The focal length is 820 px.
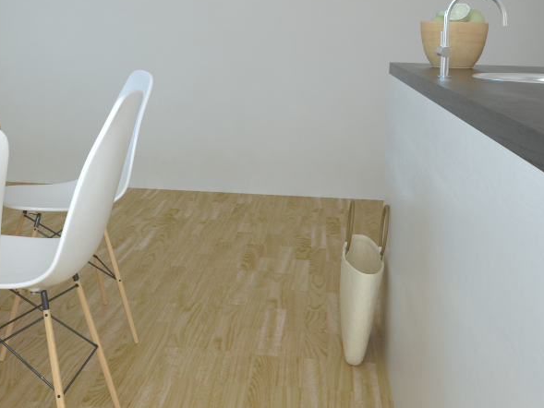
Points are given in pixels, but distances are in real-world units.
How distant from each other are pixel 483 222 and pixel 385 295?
1640 mm

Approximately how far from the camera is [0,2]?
5145 millimetres

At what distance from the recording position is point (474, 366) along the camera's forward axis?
125 centimetres

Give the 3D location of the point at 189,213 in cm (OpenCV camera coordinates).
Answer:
(-47, 5, 468)

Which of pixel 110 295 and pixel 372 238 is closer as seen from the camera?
pixel 110 295

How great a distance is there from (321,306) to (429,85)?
159 cm

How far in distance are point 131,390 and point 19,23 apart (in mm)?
3449

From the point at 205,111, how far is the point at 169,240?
4.48 ft

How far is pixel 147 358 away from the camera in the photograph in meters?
2.67

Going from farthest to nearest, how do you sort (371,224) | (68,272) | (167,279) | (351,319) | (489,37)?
1. (489,37)
2. (371,224)
3. (167,279)
4. (351,319)
5. (68,272)

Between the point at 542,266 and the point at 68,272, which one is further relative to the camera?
the point at 68,272

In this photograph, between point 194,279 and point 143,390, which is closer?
point 143,390

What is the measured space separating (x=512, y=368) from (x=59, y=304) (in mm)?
2377

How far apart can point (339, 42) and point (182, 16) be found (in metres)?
1.01

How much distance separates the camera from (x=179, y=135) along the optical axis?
5.25 m

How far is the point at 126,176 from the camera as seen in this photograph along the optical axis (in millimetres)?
2669

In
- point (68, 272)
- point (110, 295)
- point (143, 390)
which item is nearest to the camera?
point (68, 272)

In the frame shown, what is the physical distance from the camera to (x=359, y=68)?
5.09 m

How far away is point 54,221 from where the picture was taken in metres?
4.38

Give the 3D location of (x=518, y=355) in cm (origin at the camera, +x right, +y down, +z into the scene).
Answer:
(28, 17, 98)

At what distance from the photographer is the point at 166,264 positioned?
369 centimetres

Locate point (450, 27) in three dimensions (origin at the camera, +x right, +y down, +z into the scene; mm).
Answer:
(535, -529, 2440)

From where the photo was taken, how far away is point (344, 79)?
511 cm
